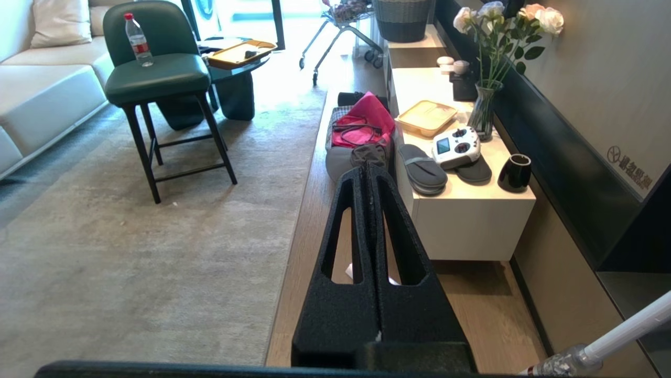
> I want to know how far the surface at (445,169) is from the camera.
About 1.166m from the camera.
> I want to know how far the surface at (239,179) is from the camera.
About 1.836m from the camera.
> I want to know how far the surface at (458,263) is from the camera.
About 1.344m from the camera.
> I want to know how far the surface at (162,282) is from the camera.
About 1.335m from the camera.
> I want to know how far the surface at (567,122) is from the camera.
About 0.970m from the camera.
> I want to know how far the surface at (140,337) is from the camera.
About 1.158m from the camera.
